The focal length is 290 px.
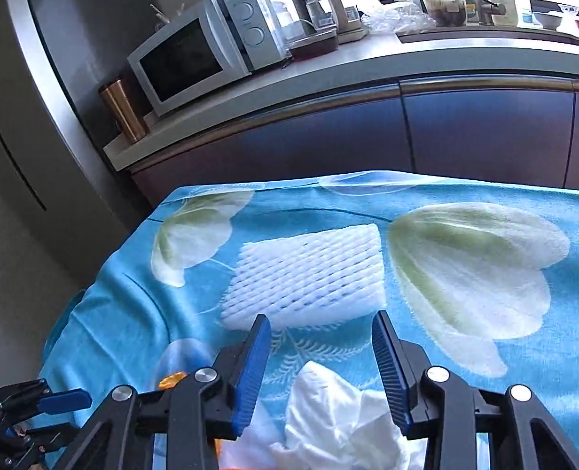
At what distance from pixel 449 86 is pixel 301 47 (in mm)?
397

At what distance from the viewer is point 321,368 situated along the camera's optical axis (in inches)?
5.28

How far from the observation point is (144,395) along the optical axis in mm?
72

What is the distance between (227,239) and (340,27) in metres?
0.728

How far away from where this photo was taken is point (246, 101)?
19.62 inches

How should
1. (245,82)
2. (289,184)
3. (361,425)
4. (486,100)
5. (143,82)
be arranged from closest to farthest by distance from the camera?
(361,425) < (289,184) < (486,100) < (245,82) < (143,82)

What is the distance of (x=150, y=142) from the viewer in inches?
24.49

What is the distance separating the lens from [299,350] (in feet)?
0.568

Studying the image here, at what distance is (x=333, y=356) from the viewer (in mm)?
161

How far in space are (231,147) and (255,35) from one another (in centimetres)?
29.8

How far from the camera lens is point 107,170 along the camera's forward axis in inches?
27.45

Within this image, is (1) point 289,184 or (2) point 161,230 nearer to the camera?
(1) point 289,184

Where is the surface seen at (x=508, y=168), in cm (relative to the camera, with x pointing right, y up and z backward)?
(39.9, 13.2, -41.2)

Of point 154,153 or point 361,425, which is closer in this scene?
point 361,425

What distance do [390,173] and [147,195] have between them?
2.360 feet

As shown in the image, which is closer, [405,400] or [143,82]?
[405,400]

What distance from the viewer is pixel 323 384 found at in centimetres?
12.6

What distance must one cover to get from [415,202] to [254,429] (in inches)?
7.77

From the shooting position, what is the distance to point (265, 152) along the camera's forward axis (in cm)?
56.7

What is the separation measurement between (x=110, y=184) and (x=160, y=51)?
0.399m

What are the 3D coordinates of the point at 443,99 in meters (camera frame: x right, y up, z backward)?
(0.244, 0.227, -0.385)

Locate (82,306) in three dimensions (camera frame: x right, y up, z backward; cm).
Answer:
(-29.6, -9.4, -32.4)

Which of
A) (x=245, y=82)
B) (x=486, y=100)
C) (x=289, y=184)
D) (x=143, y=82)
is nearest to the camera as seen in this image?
(x=289, y=184)
